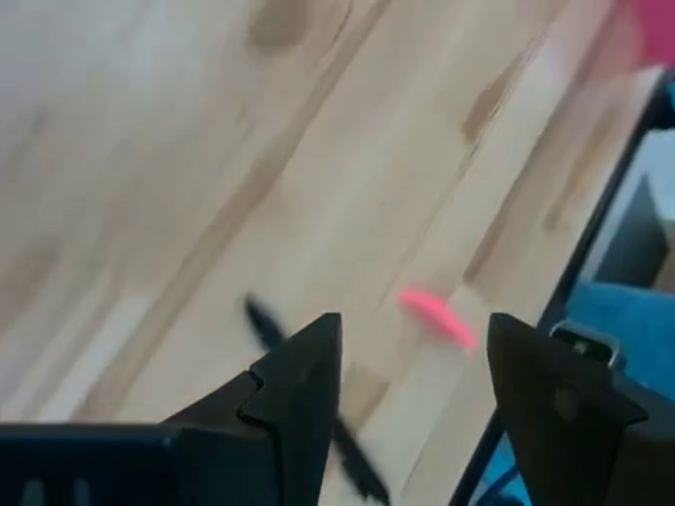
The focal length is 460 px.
For a loop over y counting down from height-1 in top-left-origin pixel coordinates, which is reached first, the black pen near <364, 477> or the pink eraser near <426, 307>? Answer: The black pen
Suppose the photo is turned upside down. Does the black pen near <364, 477> end up nearer the bottom than the pink eraser near <426, 307>? Answer: No
